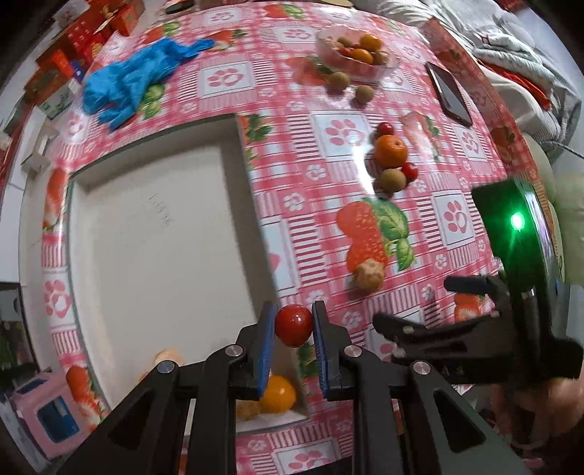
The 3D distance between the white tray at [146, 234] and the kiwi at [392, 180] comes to 0.257 m.
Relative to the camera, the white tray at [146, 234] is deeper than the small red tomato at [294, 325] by 0.078 m.
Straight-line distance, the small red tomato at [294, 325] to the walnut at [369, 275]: 0.106 m.
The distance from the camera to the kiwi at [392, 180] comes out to 0.212 m.
